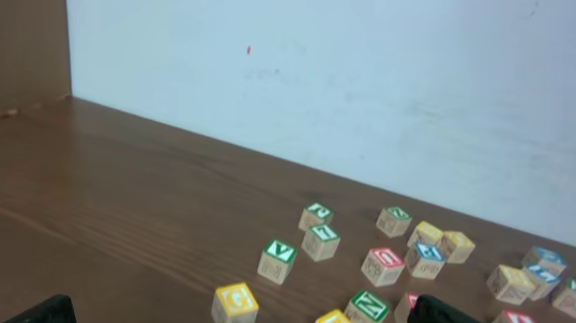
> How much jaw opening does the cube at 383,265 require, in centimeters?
It's about 4.1 cm across.
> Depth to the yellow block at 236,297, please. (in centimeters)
Around 30.3 cm.
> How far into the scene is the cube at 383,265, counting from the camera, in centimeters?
The depth is 37.7 cm.
